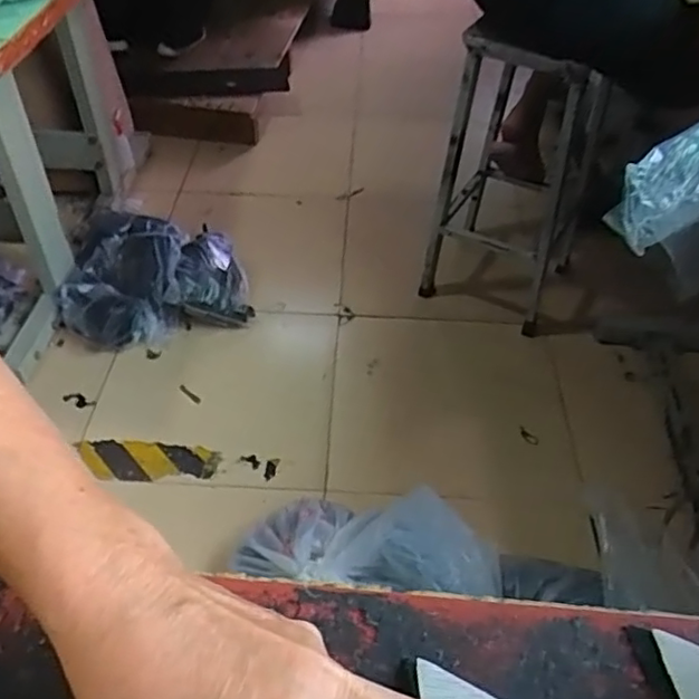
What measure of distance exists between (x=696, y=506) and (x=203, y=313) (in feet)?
3.49

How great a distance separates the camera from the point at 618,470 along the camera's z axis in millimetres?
1302

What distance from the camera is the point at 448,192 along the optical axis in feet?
4.89

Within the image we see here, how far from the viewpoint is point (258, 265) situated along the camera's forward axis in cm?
192.6

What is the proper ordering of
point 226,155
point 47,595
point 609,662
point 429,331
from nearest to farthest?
point 47,595, point 609,662, point 429,331, point 226,155

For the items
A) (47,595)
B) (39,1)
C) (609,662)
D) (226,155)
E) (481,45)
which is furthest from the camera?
(226,155)

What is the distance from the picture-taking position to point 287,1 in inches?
101.08

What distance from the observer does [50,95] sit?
1.60 m

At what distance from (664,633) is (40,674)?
266 mm

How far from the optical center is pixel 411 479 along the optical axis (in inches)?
50.10

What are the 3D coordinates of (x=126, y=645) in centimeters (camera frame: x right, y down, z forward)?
(-7.0, 9.3, 21.1)

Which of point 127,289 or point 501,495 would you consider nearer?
point 501,495

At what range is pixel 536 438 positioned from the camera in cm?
135.3

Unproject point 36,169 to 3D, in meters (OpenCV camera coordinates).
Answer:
(-0.651, -0.375, 1.406)

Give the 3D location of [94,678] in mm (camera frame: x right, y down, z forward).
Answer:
(-80, 103, 212)

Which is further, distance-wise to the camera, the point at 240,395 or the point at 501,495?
the point at 240,395

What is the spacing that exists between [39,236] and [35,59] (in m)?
0.43

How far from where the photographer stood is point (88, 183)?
181.2 cm

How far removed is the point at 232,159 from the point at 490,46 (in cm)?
106.9

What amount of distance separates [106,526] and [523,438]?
120.8cm

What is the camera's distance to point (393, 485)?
4.167ft

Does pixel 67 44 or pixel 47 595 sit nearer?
pixel 47 595

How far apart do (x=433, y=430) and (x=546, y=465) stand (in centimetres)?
22.9
